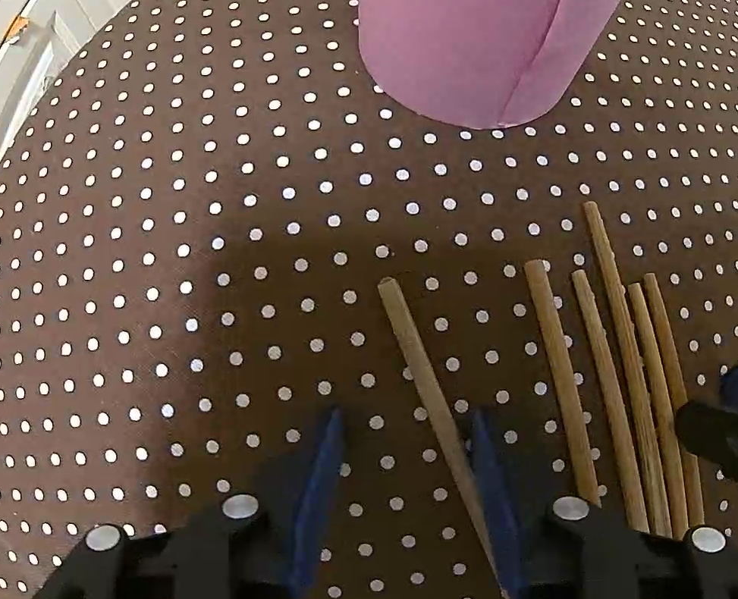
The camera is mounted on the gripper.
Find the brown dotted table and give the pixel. (161, 260)
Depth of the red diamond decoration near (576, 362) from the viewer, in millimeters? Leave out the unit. no red diamond decoration visible
